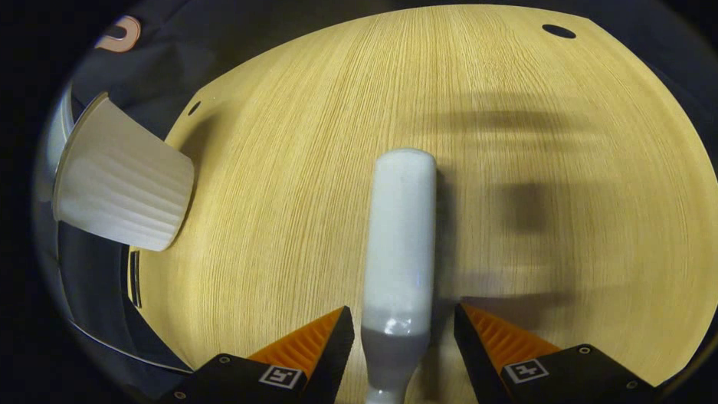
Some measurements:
Prompt: I wonder if pixel 536,204 is further away from the camera than pixel 292,239. True or false?
Response: false

Prompt: How far into the scene is pixel 512,330, counting from the camera?
Response: 8.5 cm

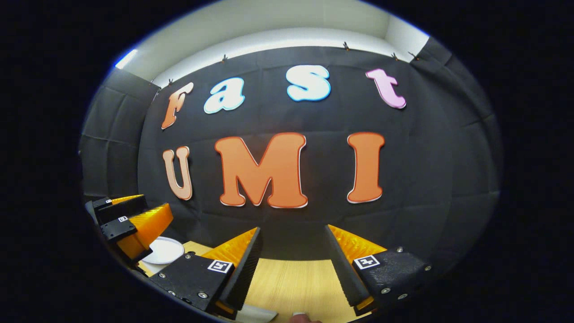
Prompt: How far into the scene is pixel 180,154, counting from the camera?
Response: 46.9 cm

